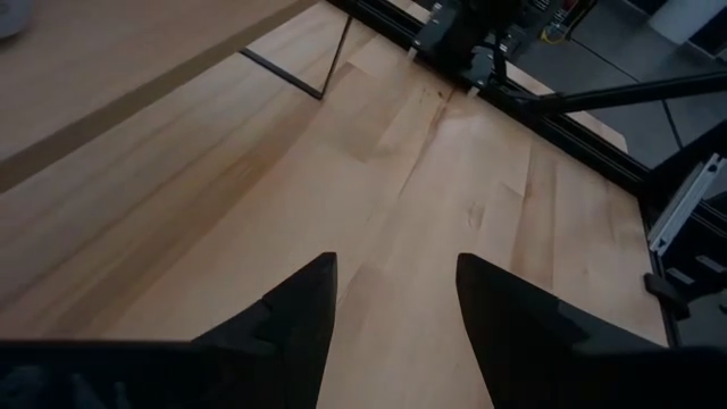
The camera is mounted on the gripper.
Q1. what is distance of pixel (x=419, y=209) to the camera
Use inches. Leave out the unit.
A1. 14.4

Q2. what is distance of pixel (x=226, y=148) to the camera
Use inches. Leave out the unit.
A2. 12.6

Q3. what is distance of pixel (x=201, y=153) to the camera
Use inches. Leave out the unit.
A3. 12.1

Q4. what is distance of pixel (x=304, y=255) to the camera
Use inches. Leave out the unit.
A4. 11.3

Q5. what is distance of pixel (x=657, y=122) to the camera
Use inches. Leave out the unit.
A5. 136.5

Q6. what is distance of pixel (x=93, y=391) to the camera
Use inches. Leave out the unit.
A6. 1.4

